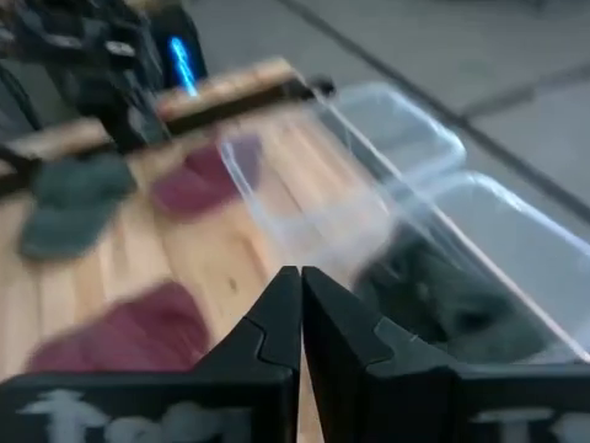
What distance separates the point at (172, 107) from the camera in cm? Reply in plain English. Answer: Its depth is about 83.9 cm.
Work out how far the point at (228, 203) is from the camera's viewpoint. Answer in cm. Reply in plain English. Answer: That's 64.8 cm.
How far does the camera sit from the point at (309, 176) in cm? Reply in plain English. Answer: It's 67.8 cm away.
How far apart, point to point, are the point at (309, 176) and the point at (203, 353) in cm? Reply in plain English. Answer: About 34.3 cm, straight-line.
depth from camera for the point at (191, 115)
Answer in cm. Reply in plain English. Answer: The depth is 81.1 cm.
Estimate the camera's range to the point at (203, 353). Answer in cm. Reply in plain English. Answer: About 45.5 cm.
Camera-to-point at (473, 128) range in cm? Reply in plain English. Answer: That's 215.0 cm.
